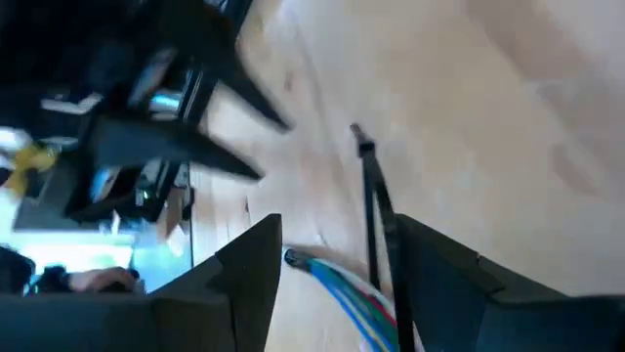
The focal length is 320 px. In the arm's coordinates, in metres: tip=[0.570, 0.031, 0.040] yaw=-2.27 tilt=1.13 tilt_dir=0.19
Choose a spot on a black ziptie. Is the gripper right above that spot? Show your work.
Black ziptie: at (372, 220)
Where the gripper would land: (419, 233)
Offset right in the image ≈ -0.026 m
Offset up in the image ≈ 0.008 m
Image right, in the arm's axes = (cos(yaw), sin(yaw)) = (cos(-2.27), sin(-2.27)) = (-0.644, -0.765)
Image up, in the arm's axes = (-sin(yaw), cos(yaw)) = (0.765, -0.644)
Move = offset right * image right + offset up * image up = -0.026 * (-0.644, -0.765) + 0.008 * (0.765, -0.644) = (0.023, 0.015) m
New position = tip + move = (0.570, 0.031) + (0.023, 0.015) = (0.593, 0.046) m
Length of the move = sqrt(0.023^2 + 0.015^2) = 0.027 m
Lined up (within 0.02 m)? 0.027 >= 0.02, so no
